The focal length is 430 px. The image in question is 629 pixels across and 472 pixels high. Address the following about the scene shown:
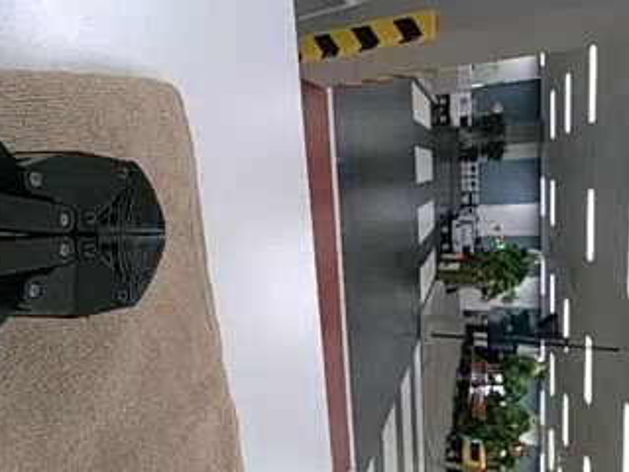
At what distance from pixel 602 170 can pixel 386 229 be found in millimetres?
4489

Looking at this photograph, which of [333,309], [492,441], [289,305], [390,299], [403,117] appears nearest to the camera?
[289,305]

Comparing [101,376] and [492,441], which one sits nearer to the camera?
[101,376]

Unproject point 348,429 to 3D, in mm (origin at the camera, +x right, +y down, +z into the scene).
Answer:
(262, 1482, 3254)

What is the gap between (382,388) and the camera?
4.187 m

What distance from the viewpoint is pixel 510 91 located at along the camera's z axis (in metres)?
11.853

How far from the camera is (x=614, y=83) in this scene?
610.8 centimetres

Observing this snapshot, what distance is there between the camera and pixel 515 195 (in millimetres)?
12235

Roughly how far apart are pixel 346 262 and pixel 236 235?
2.961 metres

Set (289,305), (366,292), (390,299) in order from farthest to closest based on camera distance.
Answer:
(390,299), (366,292), (289,305)

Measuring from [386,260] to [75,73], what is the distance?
4.356 m

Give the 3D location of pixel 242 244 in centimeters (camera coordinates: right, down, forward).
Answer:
(-6.0, 0.7, 35.8)

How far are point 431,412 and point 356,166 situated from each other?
5.088 m

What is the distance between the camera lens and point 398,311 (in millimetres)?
4909

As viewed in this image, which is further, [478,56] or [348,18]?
[478,56]

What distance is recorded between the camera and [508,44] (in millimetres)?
2089

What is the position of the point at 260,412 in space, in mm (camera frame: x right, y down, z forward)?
(-48, 158, 380)

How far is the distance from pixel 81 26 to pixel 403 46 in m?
2.025

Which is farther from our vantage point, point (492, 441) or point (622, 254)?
point (492, 441)

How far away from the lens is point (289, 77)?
44.3 cm

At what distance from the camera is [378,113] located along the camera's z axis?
4275 mm

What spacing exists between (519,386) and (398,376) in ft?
26.448

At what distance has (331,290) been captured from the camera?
297.9 centimetres
